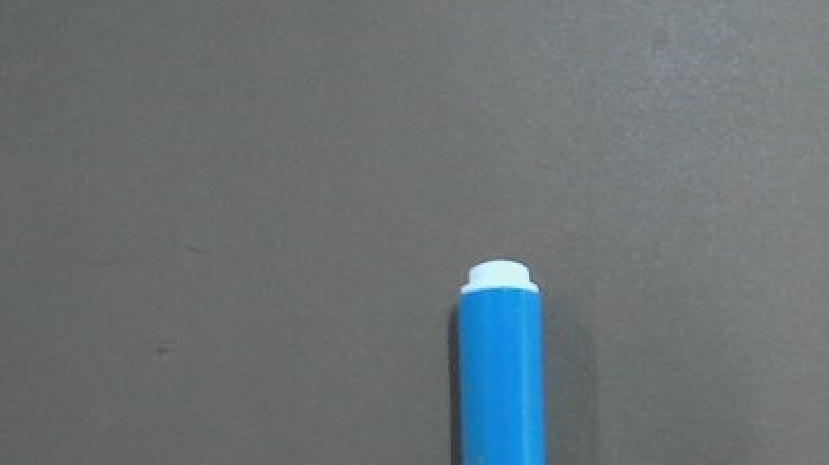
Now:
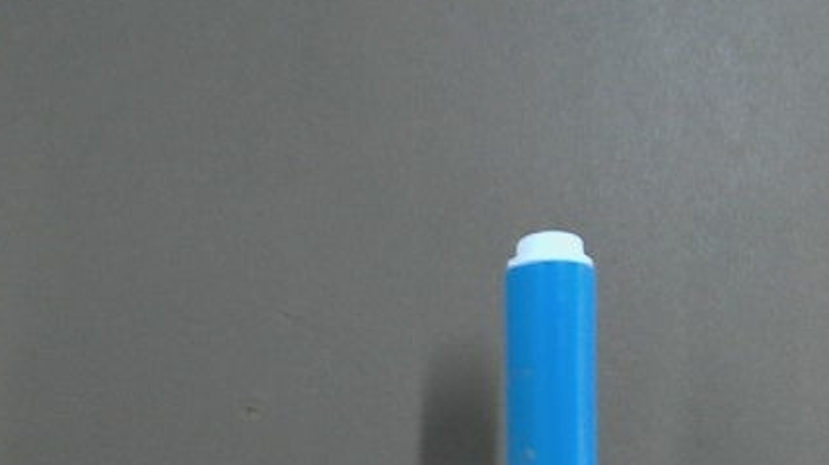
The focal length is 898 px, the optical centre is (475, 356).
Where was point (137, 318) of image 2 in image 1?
[35, 265]
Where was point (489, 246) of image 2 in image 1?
[404, 159]
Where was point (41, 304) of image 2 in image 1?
out of view
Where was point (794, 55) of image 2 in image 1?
out of view
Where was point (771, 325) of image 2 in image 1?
[712, 220]
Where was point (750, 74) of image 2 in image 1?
out of view
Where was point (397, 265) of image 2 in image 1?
[307, 187]
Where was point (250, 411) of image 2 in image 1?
[162, 353]
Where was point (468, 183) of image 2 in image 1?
[376, 95]
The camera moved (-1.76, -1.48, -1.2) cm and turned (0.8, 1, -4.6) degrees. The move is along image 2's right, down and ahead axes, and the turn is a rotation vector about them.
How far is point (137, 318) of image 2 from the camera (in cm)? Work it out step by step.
Same point in image 1: (35, 265)
Lens distortion: small
Corrected for the turn = (35, 265) rotated by (-0.8, -1, 4.6) degrees = (24, 241)
Parallax in x = 24 − 137 = -113 px
Pixels from centre = 24 − 475 = -451 px
Depth = (focal length × move right − pixels from centre × move ahead) ÷ parallax = (898 × (-1.76) − (-451) × (-1.2)) ÷ (-113) = (-1580.48 − 541.2) ÷ (-113) = -2121.68 ÷ (-113) = 18.8 cm
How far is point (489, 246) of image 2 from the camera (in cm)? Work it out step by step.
Same point in image 1: (404, 159)
Lens distortion: small
Corrected for the turn = (404, 159) rotated by (-0.8, -1, 4.6) degrees = (404, 166)
Parallax in x = 404 − 489 = -85 px
Pixels from centre = 404 − 475 = -71 px
Depth = (focal length × move right − pixels from centre × move ahead) ÷ parallax = (898 × (-1.76) − (-71) × (-1.2)) ÷ (-85) = (-1580.48 − 85.2) ÷ (-85) = -1665.68 ÷ (-85) = 19.6 cm
